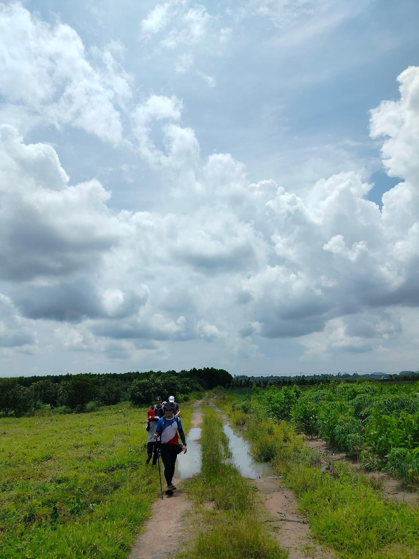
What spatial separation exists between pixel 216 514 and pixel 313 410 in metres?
8.93

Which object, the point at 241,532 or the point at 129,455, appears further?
the point at 129,455

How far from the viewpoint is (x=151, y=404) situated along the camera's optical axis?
140 ft

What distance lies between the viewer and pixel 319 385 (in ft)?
86.6

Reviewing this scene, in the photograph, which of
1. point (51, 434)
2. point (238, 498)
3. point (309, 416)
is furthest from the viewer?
point (51, 434)

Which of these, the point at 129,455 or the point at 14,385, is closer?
the point at 129,455

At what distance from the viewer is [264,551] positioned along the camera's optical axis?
17.4 feet

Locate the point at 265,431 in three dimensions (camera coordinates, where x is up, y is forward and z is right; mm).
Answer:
(-6764, 16188, 2500)

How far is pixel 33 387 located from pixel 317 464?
36.9 metres

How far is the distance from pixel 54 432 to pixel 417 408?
19.1 m

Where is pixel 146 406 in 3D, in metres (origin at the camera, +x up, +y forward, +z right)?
(-14.21, 40.75, -7.07)

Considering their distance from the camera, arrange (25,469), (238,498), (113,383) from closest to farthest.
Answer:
(238,498)
(25,469)
(113,383)

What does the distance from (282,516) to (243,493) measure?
934 millimetres

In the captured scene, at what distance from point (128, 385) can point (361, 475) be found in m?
45.3

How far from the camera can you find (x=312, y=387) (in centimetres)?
2881

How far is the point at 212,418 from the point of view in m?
26.0

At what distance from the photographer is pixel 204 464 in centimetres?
1096

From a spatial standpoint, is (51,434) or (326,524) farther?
(51,434)

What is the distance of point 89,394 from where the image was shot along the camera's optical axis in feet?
123

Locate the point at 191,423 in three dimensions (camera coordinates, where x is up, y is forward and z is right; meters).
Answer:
(-9.88, 24.98, -1.23)

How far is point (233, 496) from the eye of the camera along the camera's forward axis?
298 inches

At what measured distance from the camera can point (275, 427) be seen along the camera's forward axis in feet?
53.6

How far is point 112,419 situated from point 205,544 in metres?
24.4
